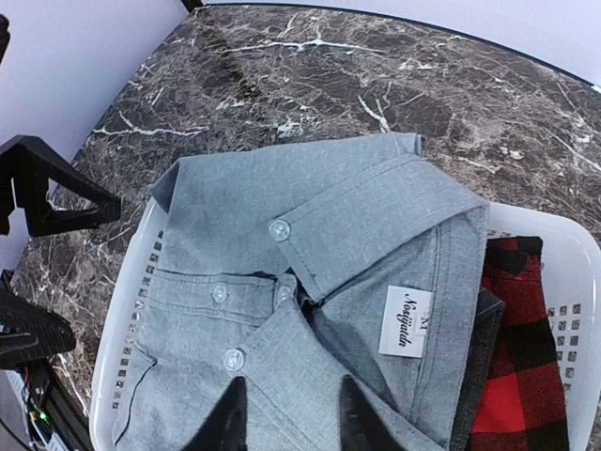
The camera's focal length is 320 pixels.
Input: Depth reading at the spot at pixel 94,112?
Output: roughly 53.0 cm
Input: What's the distance from my viewpoint to the spot at pixel 363,123?
Output: roughly 34.3 cm
Input: Camera-to-spot at pixel 125,392 range?
Output: roughly 19.8 cm
Input: Taking depth into account, what's the distance between the spot at pixel 197,289 and the spot at pixel 94,112?
Output: roughly 52.7 cm
Input: Farther one, the spot at pixel 181,290 or the spot at pixel 411,167?
Output: the spot at pixel 181,290
Input: how far away is the spot at pixel 197,289 from the camera in this shot
Output: roughly 21.8 cm
